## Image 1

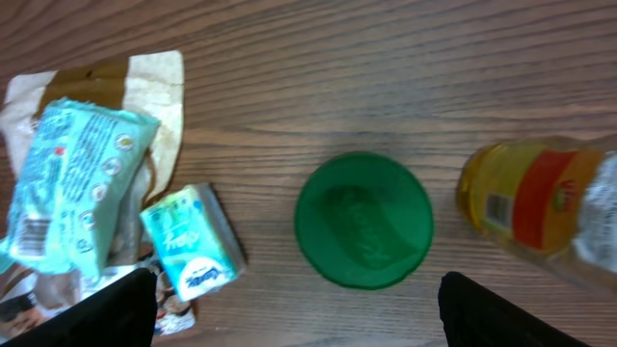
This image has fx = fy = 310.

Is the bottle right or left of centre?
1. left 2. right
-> 2.
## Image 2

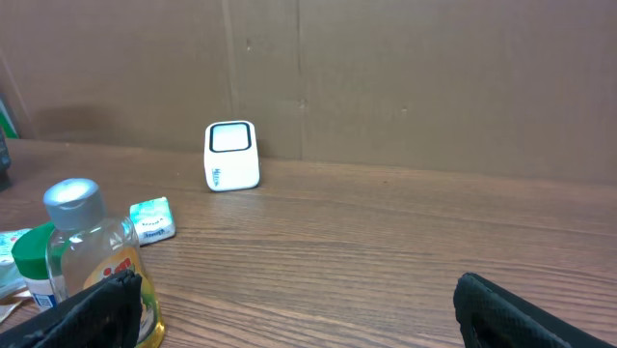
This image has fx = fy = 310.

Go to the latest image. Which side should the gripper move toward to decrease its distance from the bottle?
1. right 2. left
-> 2.
